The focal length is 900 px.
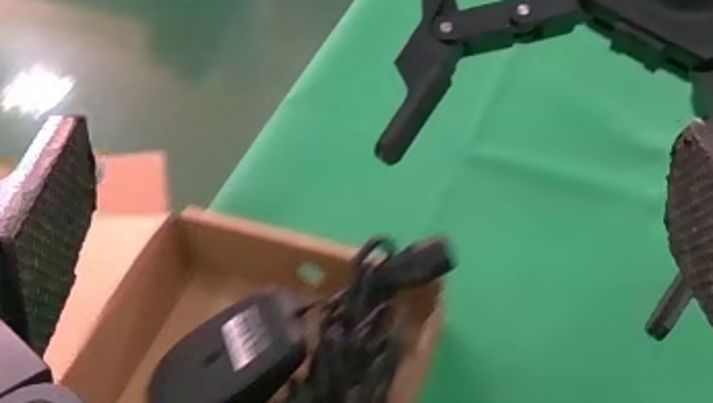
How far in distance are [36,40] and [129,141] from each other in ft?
1.637

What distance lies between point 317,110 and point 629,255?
0.861ft

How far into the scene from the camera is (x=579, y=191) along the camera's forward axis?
0.645m

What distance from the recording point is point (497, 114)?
0.702 metres

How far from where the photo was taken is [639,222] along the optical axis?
24.50 inches

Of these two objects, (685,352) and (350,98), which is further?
(350,98)

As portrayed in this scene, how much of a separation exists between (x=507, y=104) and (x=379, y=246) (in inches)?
9.42

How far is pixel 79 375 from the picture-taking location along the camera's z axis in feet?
1.664

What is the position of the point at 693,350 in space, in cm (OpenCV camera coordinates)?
(20.0, 8.7, 55.3)

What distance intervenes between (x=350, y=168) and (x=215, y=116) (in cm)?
136.1

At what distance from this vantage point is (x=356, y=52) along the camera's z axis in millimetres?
764

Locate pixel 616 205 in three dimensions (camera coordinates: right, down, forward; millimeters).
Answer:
(180, 1, 633)

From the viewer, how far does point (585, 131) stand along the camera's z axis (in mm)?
685

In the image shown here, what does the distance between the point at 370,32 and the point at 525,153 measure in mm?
197

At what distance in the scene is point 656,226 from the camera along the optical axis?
618mm

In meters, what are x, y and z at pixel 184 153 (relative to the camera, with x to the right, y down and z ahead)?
(-0.366, -0.104, 1.908)

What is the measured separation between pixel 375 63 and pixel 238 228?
251mm

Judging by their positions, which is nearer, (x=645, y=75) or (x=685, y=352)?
(x=685, y=352)

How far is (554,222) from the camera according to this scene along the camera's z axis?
2.056ft

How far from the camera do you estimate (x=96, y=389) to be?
52.1cm
